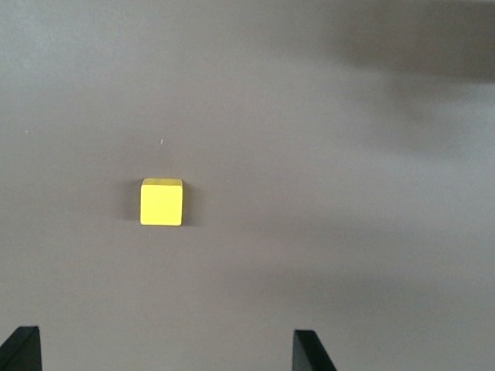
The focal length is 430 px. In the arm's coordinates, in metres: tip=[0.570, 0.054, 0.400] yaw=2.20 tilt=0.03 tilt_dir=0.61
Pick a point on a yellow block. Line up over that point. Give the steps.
Yellow block: pixel (163, 194)
Going straight down, the gripper lands at: (188, 185)
Error right in the image ~ -0.029 m
Error up in the image ~ -0.004 m
Image right, in the arm's axes = (cos(yaw), sin(yaw)) = (cos(2.20), sin(2.20)) = (-0.589, 0.808)
Image up, in the arm's axes = (-sin(yaw), cos(yaw)) = (-0.808, -0.589)
Move = error right * image right + error up * image up = -0.029 * (-0.589, 0.808) + (-0.004) * (-0.808, -0.589) = (0.020, -0.021) m
Goal = tip + move = (0.570, 0.054) + (0.020, -0.021) = (0.590, 0.033) m
Length of the move = sqrt(0.020**2 + (-0.021)**2) = 0.029 m
Lined up already (within 0.02 m)? 0.029 >= 0.02, so no
